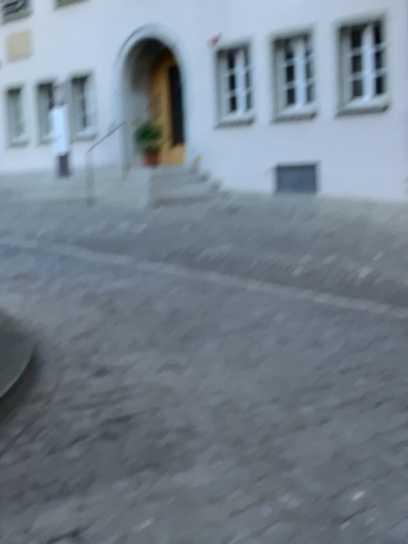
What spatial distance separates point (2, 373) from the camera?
4.08m

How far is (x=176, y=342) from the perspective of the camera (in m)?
5.01

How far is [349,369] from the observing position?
459 centimetres

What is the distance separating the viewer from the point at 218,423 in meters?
3.69

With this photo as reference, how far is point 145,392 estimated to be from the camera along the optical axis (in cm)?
408

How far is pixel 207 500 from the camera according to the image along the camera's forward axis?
2939 mm

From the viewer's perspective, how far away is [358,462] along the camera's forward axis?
3.31 meters

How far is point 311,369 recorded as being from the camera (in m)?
4.56

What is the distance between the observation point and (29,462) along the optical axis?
126 inches
